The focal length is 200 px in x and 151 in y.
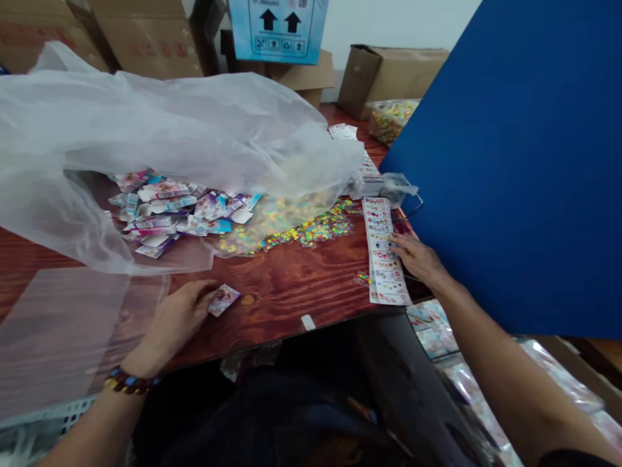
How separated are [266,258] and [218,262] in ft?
0.312

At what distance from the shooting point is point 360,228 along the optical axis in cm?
51.8

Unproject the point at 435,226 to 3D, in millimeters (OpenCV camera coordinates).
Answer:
(274, -20, 470)

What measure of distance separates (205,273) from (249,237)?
12.9cm

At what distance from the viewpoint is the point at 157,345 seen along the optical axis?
228 mm

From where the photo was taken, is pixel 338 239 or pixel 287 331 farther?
pixel 338 239

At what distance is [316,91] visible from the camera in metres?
0.765

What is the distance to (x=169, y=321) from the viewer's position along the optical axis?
0.825 ft

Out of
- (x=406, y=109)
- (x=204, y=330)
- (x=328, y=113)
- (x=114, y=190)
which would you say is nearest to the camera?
(x=204, y=330)

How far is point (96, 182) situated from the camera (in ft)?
1.398

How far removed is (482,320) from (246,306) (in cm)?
36.1

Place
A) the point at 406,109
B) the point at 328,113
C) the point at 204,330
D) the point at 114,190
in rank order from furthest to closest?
1. the point at 328,113
2. the point at 406,109
3. the point at 114,190
4. the point at 204,330

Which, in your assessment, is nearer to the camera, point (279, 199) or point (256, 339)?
point (256, 339)

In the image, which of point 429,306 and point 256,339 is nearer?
point 256,339

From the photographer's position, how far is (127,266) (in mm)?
328

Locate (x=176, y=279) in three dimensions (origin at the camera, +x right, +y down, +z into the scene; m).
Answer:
(-0.254, 0.116, 0.369)

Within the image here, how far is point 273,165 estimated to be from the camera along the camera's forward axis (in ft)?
1.325

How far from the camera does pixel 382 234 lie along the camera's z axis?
1.625 feet

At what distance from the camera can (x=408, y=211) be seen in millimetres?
543

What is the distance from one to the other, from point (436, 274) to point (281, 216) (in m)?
0.320

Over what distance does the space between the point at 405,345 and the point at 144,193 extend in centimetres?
64.4

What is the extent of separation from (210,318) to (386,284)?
334 mm

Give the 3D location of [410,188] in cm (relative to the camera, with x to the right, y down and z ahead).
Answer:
(24.0, -14.4, 51.0)
